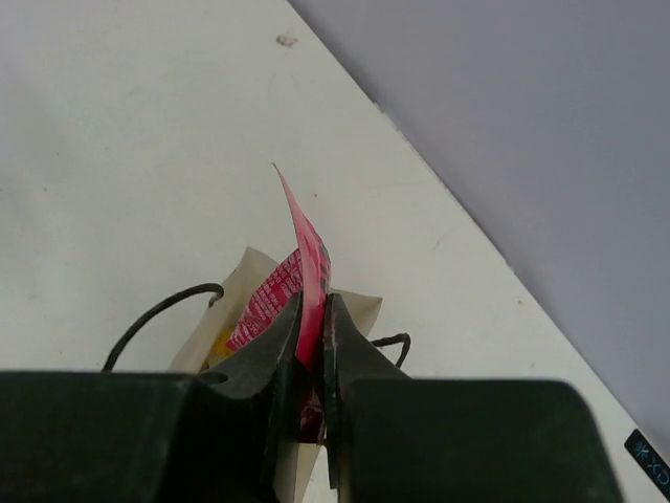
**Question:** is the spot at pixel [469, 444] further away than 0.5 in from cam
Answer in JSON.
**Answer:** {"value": true}

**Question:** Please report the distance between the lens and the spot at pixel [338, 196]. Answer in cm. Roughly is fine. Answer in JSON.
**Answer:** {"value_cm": 54}

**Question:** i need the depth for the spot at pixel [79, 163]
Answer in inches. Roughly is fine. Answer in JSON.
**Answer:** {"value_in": 19}

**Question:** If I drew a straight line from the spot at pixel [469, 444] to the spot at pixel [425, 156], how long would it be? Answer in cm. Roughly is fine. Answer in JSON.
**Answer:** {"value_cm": 60}

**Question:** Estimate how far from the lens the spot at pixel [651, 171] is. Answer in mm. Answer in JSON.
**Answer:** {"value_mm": 364}

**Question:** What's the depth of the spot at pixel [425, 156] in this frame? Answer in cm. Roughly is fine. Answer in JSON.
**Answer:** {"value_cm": 59}

